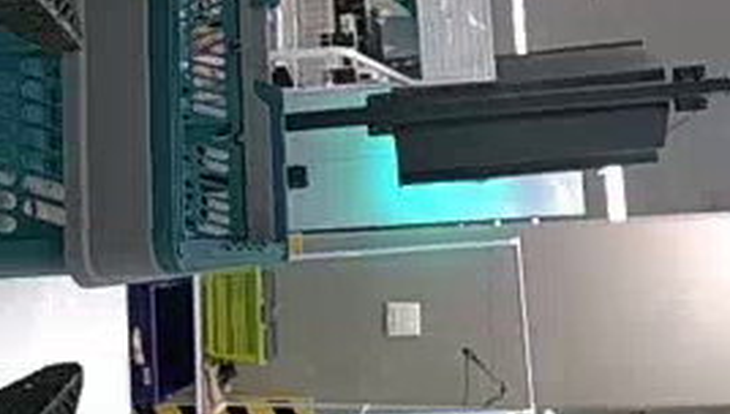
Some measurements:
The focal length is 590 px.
**Checking: how far is the dark teal basket near (110, 178) from my camera right now? (in m) Round it. Leave out the unit.**
0.3

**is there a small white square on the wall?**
yes, there is

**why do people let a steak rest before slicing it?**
so it keeps more of its juices

**Let me know the depth of the lime-green crate near (238, 317). (in m) Round it. Leave out the unit.**
2.0

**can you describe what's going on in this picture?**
it's a sideways, slightly blurry view of an indoor room with teal slotted plastic containers close to the camera on the left. a lime-green crate and a dark blue bin sit nearby, with a grey wall behind them. there's also a long dark fixture in front of a bright cyan glow.

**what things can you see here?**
teal slotted containers, a lime-green crate, a dark blue bin, a grey wall, a long dark fixture, a white square on the wall

